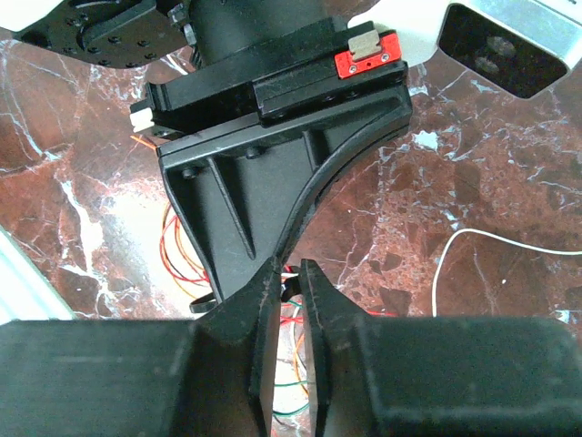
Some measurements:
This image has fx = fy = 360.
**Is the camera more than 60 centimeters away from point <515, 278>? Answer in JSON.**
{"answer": false}

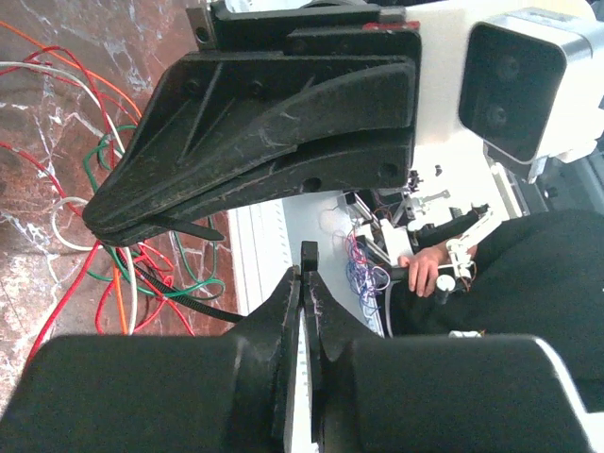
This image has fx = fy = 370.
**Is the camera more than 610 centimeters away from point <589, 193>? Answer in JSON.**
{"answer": false}

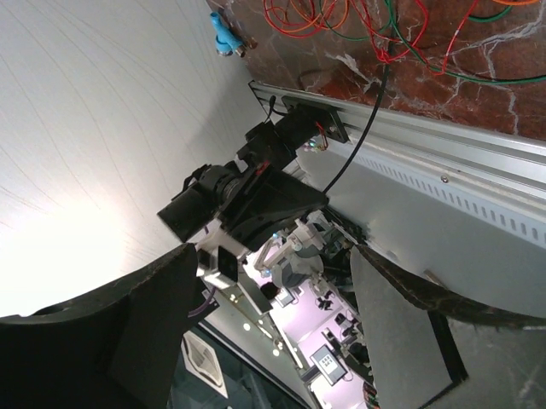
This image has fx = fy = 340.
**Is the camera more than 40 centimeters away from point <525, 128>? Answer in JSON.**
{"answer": false}

